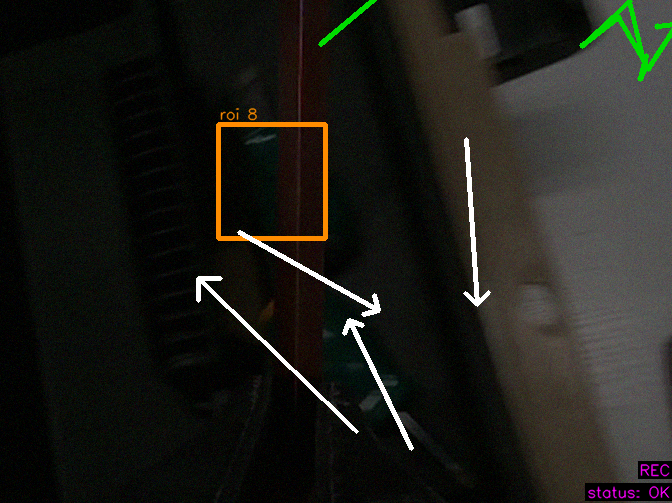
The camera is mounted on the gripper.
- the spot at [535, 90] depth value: 17 inches
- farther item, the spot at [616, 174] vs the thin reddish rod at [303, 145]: The spot at [616, 174]
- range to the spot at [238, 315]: 11 inches
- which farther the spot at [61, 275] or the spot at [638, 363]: The spot at [638, 363]
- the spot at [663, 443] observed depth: 15 inches
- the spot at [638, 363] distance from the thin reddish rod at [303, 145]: 12 inches
